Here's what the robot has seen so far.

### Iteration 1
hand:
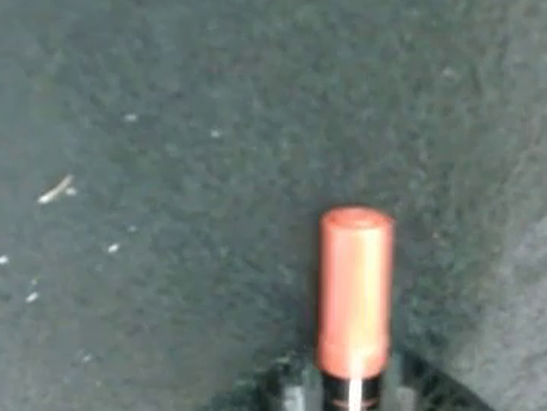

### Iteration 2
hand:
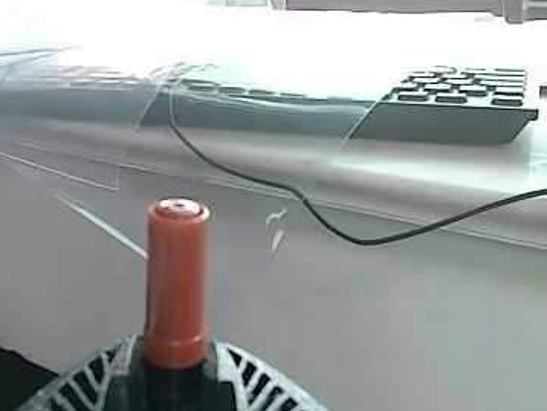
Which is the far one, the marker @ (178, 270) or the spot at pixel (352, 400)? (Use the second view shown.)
spot at pixel (352, 400)
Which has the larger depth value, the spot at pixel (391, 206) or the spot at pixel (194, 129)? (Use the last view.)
spot at pixel (194, 129)
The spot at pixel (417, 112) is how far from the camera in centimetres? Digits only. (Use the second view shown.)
37.1
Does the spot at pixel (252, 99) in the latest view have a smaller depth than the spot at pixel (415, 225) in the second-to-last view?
nope
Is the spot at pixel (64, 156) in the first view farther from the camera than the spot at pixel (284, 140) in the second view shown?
nope
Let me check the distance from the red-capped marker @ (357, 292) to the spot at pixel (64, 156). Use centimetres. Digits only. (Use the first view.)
5.1
